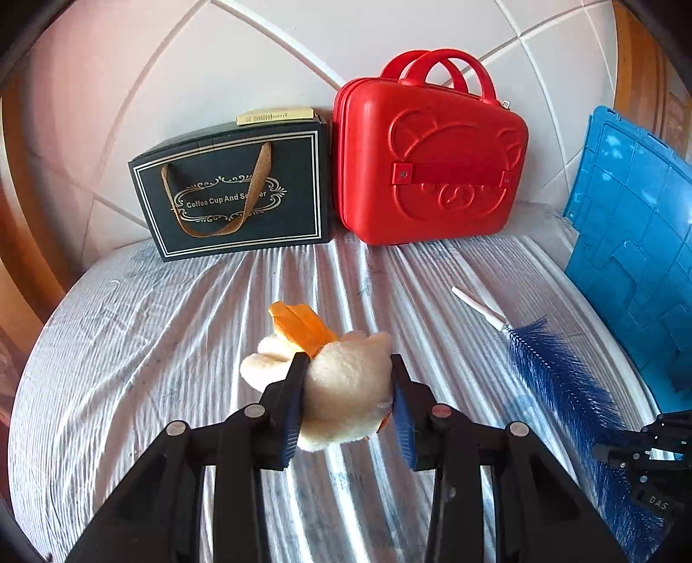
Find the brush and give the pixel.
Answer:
(558, 381)

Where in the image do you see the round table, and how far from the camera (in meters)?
(130, 347), 0.248 meters

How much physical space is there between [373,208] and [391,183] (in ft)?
0.131

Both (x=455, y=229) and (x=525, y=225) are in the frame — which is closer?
(x=455, y=229)

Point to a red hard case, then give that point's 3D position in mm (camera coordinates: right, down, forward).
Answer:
(433, 160), at (107, -162, 283)

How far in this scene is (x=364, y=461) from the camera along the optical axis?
18.5 centimetres

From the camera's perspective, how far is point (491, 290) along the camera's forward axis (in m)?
0.329

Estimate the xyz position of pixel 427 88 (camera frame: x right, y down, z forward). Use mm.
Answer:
(97, -240, 233)

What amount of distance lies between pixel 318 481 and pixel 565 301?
1.392 feet

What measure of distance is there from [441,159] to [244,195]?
0.841 feet

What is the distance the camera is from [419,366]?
0.822 ft

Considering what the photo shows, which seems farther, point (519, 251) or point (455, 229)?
point (519, 251)

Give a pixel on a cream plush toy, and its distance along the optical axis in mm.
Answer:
(346, 390), 97 mm

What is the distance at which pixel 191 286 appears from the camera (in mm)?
322

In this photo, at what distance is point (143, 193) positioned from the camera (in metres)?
0.274

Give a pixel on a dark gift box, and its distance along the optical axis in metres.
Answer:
[234,195], 0.310 metres

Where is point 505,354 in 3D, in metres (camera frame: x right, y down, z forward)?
(0.183, 0.069, 0.258)

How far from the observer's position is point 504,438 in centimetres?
6.1

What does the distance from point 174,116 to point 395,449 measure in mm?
541

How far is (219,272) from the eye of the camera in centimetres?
34.4

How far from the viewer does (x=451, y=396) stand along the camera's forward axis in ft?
0.743
